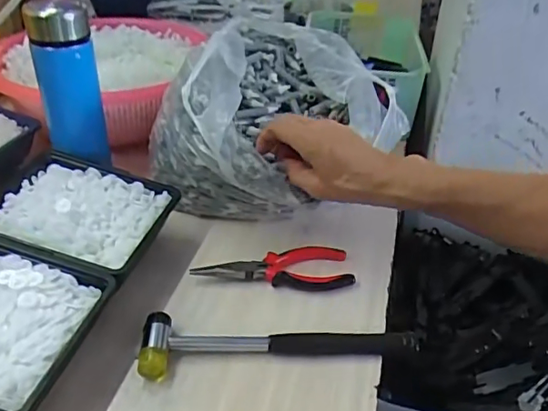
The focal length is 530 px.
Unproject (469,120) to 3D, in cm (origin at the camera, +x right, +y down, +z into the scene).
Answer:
(25.9, -11.3, 69.9)

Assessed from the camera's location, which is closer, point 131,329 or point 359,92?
point 131,329

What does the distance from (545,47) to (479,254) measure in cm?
28.0

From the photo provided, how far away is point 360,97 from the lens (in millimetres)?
598

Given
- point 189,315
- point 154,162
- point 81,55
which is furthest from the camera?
point 154,162

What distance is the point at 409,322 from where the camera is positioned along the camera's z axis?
26.51 inches

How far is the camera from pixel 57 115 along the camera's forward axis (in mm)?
609

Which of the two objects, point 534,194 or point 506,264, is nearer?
point 534,194

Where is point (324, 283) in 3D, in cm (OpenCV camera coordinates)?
(5.0, 7.7, 52.4)

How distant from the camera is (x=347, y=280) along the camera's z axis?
0.533m

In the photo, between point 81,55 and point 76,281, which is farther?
point 81,55

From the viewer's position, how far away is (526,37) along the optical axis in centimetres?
62.7

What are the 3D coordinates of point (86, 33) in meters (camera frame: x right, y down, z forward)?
(-0.192, -0.177, 0.541)

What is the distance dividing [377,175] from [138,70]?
1.580 ft

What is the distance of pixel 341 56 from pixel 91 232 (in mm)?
350

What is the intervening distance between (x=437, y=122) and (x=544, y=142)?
0.464 ft

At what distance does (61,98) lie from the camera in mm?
592

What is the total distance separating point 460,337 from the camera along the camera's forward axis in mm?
667

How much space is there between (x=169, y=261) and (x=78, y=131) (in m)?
0.199

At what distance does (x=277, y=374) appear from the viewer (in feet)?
1.459

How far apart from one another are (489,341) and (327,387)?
27.6 cm

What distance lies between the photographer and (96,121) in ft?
2.024

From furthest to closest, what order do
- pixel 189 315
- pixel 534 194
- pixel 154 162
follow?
pixel 154 162 > pixel 189 315 > pixel 534 194
